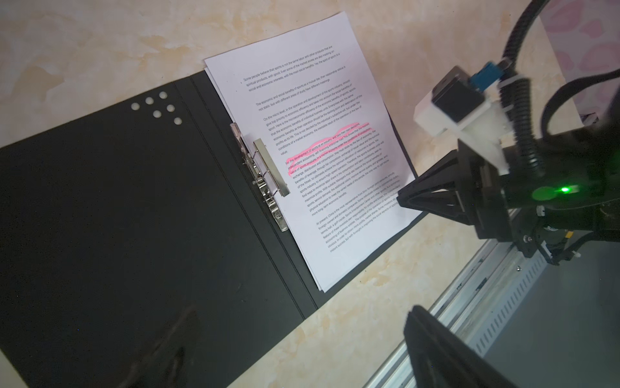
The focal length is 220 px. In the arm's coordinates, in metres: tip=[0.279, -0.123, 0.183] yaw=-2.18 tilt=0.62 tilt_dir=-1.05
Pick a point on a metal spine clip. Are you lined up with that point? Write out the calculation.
Metal spine clip: at (248, 158)
Going straight down, the gripper lands at: (257, 252)
Error right in the picture ≈ -0.011 m
Error up in the picture ≈ 0.105 m
Picture right, in the arm's axes = (cos(yaw), sin(yaw)) = (cos(-2.18), sin(-2.18)) = (-0.572, -0.820)
Picture up, in the arm's axes = (-sin(yaw), cos(yaw)) = (0.820, -0.572)
Move = error right * picture right + error up * picture up = -0.011 * (-0.572, -0.820) + 0.105 * (0.820, -0.572) = (0.092, -0.051) m
Target = tip + move = (0.279, -0.123) + (0.092, -0.051) = (0.371, -0.174) m
Length of the move = sqrt(0.092^2 + (-0.051)^2) = 0.105 m
Lined up (within 0.02 m)? 0.105 >= 0.02, so no
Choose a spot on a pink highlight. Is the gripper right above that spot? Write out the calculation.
Pink highlight: at (328, 142)
Going straight down, the gripper lands at: (257, 252)
Error right in the picture ≈ 0.094 m
Error up in the picture ≈ 0.135 m
Picture right, in the arm's axes = (cos(yaw), sin(yaw)) = (cos(-2.18), sin(-2.18)) = (-0.572, -0.820)
Picture up, in the arm's axes = (-sin(yaw), cos(yaw)) = (0.820, -0.572)
Move = error right * picture right + error up * picture up = 0.094 * (-0.572, -0.820) + 0.135 * (0.820, -0.572) = (0.057, -0.154) m
Target = tip + move = (0.279, -0.123) + (0.057, -0.154) = (0.336, -0.277) m
Length of the move = sqrt(0.057^2 + (-0.154)^2) = 0.164 m
Lined up (within 0.02 m)? 0.164 >= 0.02, so no
